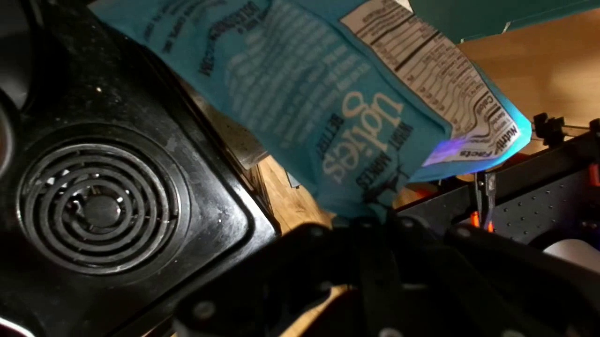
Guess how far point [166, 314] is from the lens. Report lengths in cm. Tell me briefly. The camera sees point [166, 314] at a depth of 42.7 centimetres.
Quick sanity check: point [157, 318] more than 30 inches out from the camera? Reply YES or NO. NO.
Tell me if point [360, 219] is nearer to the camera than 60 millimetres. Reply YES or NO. NO.
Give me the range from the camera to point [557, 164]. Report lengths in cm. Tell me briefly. From where the picture was taken, point [557, 164] is about 54.5 centimetres away.
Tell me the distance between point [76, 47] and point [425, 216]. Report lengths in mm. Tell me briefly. Point [76, 47] and point [425, 216] are 492 millimetres apart.
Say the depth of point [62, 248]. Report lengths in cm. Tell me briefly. Point [62, 248] lies at roughly 38.6 centimetres from the camera.
